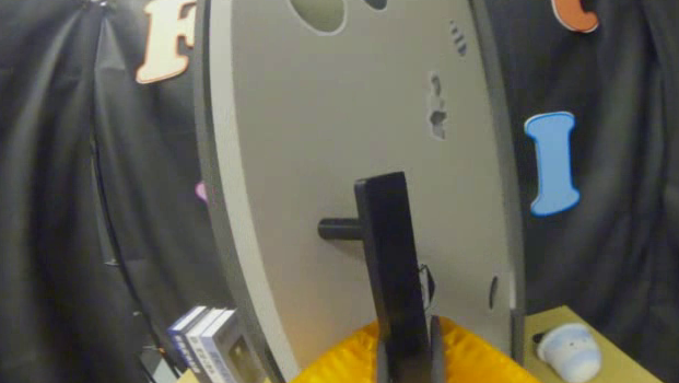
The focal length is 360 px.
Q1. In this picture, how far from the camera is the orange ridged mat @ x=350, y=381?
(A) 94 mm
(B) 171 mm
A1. A

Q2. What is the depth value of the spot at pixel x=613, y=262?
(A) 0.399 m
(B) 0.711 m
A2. A

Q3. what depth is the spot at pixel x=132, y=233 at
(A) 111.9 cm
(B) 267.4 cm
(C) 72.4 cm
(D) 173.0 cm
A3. C

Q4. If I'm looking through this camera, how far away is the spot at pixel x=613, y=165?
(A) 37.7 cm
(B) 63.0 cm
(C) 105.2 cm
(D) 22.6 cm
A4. A

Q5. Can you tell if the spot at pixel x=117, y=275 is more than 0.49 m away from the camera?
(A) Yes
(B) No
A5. A

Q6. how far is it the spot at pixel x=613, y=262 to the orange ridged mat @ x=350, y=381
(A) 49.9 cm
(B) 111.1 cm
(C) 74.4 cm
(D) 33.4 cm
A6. A

